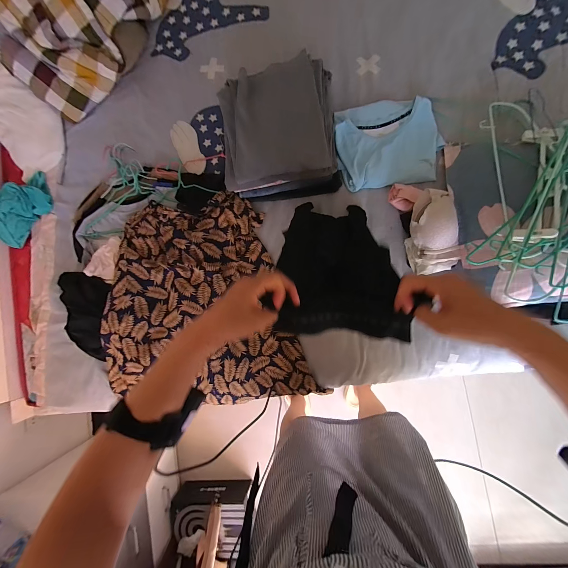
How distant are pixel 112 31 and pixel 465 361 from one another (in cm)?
139.2

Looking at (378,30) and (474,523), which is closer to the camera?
(378,30)

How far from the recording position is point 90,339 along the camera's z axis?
0.805 meters

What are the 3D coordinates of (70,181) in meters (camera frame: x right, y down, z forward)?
(-0.736, -0.352, 0.880)

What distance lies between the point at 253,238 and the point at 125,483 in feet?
2.083

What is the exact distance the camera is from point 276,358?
0.758m

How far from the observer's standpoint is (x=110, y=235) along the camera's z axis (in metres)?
0.807

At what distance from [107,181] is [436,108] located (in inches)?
40.76

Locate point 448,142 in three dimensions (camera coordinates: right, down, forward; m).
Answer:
(0.459, -0.394, 0.712)

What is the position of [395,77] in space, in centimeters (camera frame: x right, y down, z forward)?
(32.2, -59.7, 73.8)

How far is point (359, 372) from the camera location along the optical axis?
2.419 ft

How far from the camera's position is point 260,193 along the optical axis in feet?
2.431

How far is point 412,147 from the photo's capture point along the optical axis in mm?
685

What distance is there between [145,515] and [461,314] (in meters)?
1.354

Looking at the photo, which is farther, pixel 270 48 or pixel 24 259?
pixel 24 259

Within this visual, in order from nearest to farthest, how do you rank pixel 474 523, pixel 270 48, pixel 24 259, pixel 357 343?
pixel 357 343
pixel 270 48
pixel 24 259
pixel 474 523

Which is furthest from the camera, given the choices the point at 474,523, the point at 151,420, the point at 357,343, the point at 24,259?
the point at 474,523

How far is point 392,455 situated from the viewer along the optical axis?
59.2 cm

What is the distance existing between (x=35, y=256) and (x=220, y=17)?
1011 mm

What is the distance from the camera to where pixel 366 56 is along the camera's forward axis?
747 millimetres

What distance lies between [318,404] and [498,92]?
1235 mm

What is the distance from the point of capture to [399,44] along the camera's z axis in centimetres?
73.3

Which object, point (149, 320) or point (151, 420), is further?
point (149, 320)
